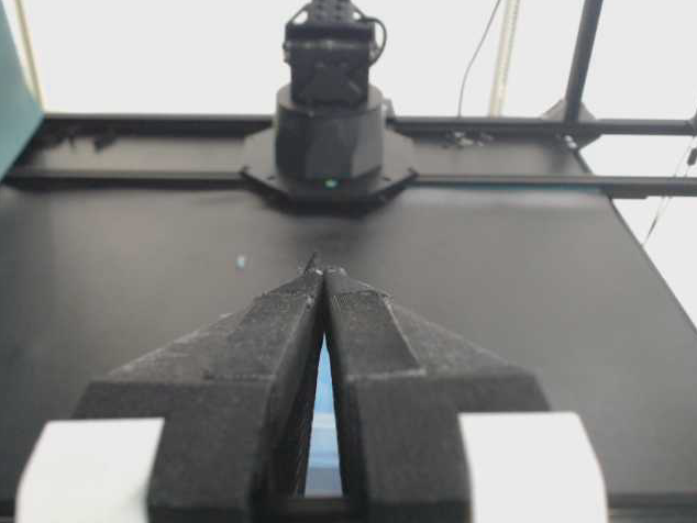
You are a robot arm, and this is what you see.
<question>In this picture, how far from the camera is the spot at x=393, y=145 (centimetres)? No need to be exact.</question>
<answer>86 centimetres.</answer>
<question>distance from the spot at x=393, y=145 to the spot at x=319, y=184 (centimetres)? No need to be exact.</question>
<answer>14 centimetres.</answer>
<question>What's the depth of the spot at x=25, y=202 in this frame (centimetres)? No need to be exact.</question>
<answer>76 centimetres.</answer>
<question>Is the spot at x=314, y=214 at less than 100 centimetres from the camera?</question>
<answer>Yes.</answer>
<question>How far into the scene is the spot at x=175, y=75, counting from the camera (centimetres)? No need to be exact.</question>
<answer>140 centimetres.</answer>
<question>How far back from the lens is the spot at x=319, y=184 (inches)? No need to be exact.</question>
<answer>30 inches.</answer>
